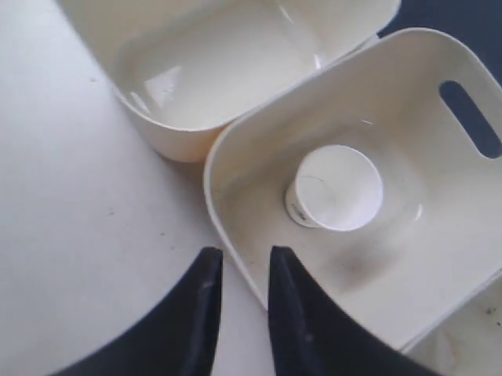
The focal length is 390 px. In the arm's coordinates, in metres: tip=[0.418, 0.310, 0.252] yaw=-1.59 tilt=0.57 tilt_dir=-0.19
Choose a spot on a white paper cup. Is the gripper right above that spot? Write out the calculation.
White paper cup: at (343, 187)
Spot straight below the gripper: (214, 257)
Gap right in the picture ≈ 0.109 m
Gap up in the picture ≈ 0.062 m
Picture right, in the arm's axes = (cos(yaw), sin(yaw)) = (cos(-1.59), sin(-1.59)) = (-0.019, -1.000)
Picture up, in the arm's axes = (-sin(yaw), cos(yaw)) = (1.000, -0.019)
Move = gap right × picture right + gap up × picture up = 0.109 × (-0.019, -1.000) + 0.062 × (1.000, -0.019) = (0.060, -0.110) m
Goal = tip + move = (0.418, 0.310) + (0.060, -0.110) = (0.478, 0.200) m
Distance to move = √(0.060² + (-0.110)²) = 0.125 m
Lined up (within 0.02 m)? 0.125 ≥ 0.02, so no
